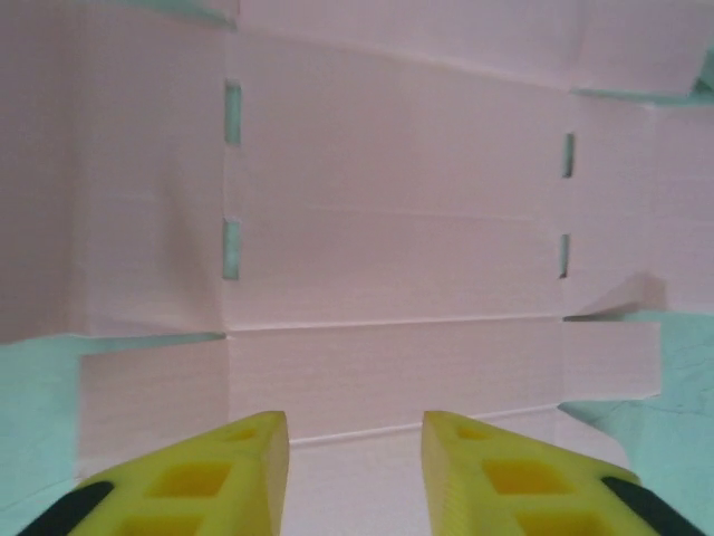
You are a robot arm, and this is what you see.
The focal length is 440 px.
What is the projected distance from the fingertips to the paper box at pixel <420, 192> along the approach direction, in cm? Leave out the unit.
9.6
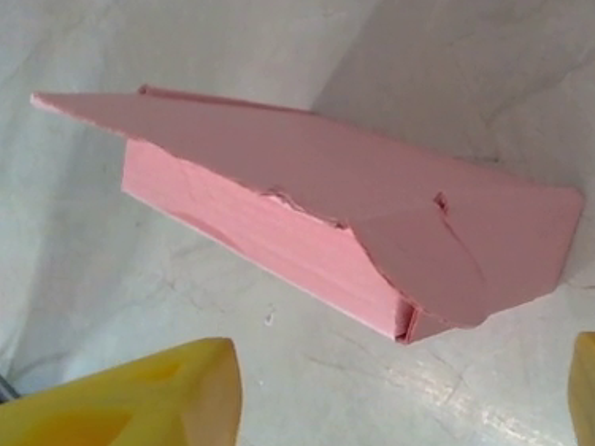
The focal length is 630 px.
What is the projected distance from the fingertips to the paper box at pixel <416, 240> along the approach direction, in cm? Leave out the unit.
5.6
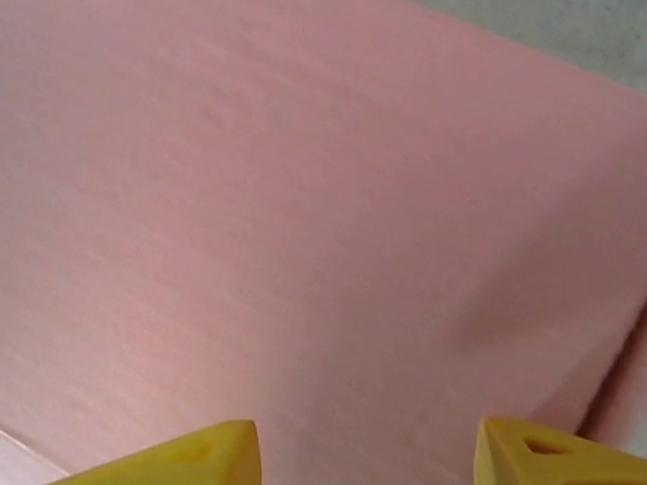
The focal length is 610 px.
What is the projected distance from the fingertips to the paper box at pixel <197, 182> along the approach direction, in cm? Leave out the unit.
3.0
